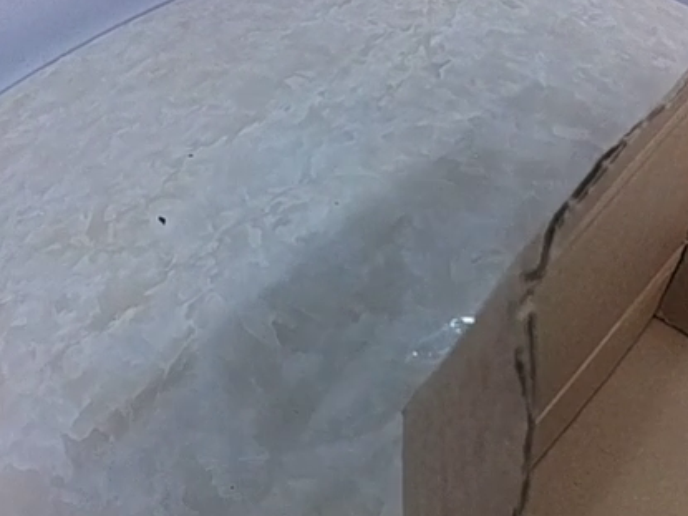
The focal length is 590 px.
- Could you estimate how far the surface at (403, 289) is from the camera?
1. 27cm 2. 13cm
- 1.
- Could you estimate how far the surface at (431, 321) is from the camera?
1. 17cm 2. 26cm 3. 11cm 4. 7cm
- 2.
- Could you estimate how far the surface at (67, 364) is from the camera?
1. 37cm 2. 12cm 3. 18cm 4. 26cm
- 4.
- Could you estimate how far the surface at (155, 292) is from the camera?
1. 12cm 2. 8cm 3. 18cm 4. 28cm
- 4.
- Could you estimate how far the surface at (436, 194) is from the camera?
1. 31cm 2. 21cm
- 1.
